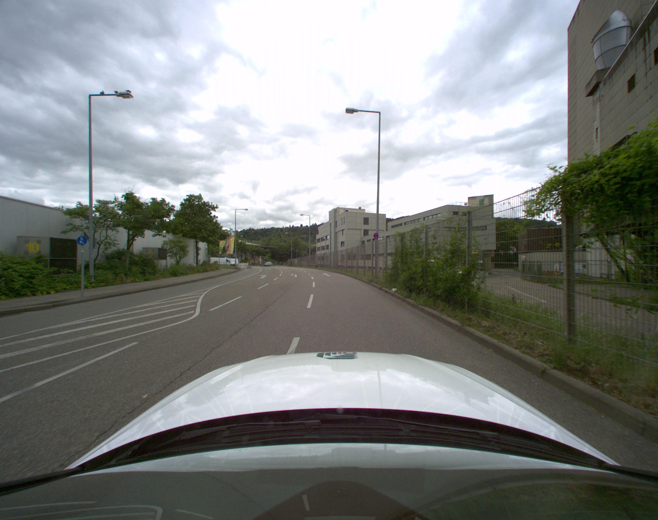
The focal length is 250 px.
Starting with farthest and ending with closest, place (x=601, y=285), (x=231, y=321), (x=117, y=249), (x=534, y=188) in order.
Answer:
(x=117, y=249)
(x=231, y=321)
(x=534, y=188)
(x=601, y=285)

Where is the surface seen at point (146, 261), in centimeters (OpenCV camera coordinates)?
(-1527, 21, 2010)

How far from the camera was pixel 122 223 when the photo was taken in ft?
55.1

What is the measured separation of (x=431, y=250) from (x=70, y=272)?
17821mm

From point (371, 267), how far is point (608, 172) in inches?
554

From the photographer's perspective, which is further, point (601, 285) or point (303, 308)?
point (303, 308)

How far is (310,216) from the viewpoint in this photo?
53.8m

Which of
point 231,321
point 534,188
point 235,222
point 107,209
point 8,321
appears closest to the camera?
point 534,188

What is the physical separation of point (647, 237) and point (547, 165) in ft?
4.67

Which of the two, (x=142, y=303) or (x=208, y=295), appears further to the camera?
(x=208, y=295)

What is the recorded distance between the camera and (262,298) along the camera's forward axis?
10207 mm

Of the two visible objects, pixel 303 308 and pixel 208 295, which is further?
pixel 208 295

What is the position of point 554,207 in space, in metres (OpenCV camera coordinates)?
(3.13, -0.72, 3.49)

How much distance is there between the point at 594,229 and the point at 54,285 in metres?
19.4

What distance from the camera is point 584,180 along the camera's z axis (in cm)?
288

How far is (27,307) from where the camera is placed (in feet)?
28.9

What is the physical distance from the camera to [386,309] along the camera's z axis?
24.3 feet

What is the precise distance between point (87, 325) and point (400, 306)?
856 centimetres

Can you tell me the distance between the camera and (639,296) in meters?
2.60

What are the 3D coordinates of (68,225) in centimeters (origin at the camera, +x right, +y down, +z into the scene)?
(-1706, -207, 1586)

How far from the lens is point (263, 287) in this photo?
14.9m

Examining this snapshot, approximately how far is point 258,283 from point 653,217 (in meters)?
17.8

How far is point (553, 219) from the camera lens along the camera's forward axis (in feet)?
12.0
